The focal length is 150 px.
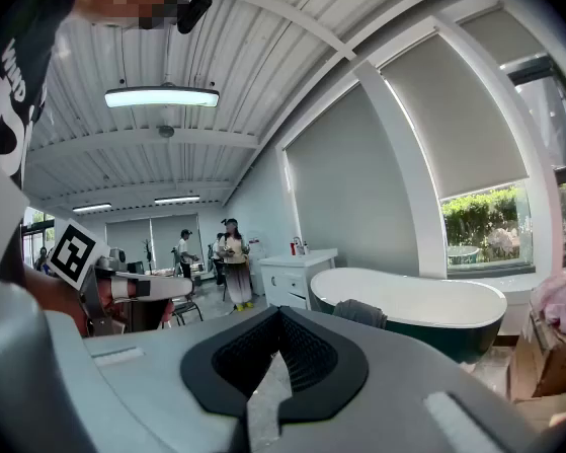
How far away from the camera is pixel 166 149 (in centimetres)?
206.6

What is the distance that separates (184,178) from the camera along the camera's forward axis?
125.08 inches

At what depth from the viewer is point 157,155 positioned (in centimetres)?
211.2

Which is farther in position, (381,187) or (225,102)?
(225,102)

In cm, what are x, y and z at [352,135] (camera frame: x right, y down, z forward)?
(73.3, -96.8, 140.9)

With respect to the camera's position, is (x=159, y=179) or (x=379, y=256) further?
(x=159, y=179)

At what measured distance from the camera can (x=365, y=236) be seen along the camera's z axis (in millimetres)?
1445

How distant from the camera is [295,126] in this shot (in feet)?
6.247

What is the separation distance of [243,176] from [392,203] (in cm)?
317.8

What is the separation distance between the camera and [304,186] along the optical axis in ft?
6.914

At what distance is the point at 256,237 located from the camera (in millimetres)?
2968

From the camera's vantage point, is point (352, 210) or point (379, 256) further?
point (352, 210)

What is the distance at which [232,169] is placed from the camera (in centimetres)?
335.2

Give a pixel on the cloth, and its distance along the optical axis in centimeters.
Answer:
[359, 312], 65.1 centimeters

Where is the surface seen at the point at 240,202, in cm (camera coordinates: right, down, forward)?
(-109.8, -63.5, 386.1)

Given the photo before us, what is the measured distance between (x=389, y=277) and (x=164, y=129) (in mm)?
2778

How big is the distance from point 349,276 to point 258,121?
2390 mm

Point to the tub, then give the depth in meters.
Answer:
[414, 297], 0.876 meters

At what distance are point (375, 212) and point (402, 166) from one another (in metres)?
0.495
